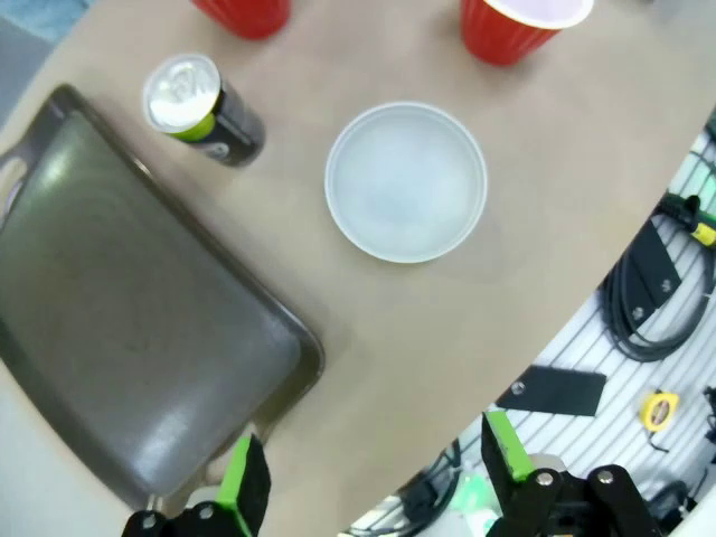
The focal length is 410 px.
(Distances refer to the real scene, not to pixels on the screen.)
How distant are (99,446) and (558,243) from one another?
474 mm

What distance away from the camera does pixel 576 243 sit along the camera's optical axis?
328mm

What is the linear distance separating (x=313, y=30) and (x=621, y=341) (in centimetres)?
50.2

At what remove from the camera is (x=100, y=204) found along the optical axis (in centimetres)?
29.0

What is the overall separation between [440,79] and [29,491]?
0.626 meters

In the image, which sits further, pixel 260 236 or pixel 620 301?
pixel 620 301

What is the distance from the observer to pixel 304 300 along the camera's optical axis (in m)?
0.324

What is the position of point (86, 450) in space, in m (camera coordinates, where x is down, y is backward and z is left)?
(0.173, -0.320, 0.262)

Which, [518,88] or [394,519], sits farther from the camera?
[394,519]

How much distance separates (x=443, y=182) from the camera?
0.290m

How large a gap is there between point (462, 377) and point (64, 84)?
0.465 meters

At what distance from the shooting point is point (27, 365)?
30.9 cm

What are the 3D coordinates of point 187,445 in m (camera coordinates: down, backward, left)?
(0.148, -0.317, 0.142)

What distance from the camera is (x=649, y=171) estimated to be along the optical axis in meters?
0.319

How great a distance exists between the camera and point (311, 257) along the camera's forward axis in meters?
0.322

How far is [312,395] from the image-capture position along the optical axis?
1.083ft

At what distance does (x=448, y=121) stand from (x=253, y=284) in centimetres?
19.0

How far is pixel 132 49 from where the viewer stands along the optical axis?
11.63 inches

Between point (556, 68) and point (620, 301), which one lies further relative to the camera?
point (620, 301)

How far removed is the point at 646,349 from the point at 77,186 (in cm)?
66.9

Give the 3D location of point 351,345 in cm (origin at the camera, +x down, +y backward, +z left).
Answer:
(5.6, -33.0, -0.2)
